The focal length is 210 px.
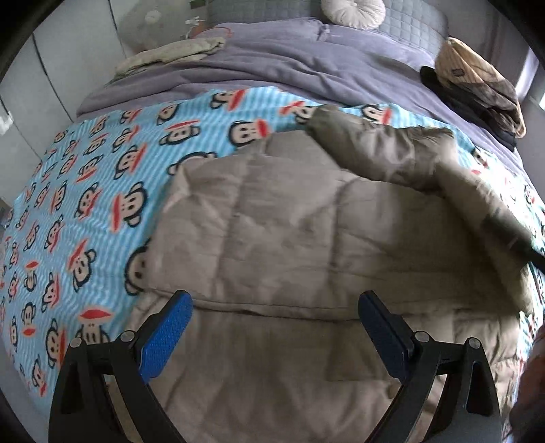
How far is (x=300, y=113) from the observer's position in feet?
1.060

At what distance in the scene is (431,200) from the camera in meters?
0.202

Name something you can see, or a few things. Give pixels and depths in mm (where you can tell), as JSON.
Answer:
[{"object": "purple duvet", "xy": [290, 68], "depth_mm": 388}, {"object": "pale garment", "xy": [170, 55]}, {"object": "blue monkey-print blanket", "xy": [85, 190]}, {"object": "round cushion", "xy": [354, 12]}]

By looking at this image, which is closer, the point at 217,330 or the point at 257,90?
the point at 217,330

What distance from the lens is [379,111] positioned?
32.4 centimetres

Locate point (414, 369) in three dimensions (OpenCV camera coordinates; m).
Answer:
(0.046, 0.046, 0.048)

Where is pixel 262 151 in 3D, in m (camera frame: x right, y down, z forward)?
(-0.017, -0.099, 0.244)

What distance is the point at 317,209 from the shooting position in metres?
0.213

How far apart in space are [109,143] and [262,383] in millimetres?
520

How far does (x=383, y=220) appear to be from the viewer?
20.4 centimetres

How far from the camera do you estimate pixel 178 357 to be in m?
0.149

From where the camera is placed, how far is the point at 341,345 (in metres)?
0.155

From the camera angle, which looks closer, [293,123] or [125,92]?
[293,123]

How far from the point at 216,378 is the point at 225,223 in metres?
0.145

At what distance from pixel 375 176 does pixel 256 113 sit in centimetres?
23.4

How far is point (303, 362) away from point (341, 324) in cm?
4.6

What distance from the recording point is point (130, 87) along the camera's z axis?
436 mm

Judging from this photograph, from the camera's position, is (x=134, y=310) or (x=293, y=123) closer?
(x=134, y=310)
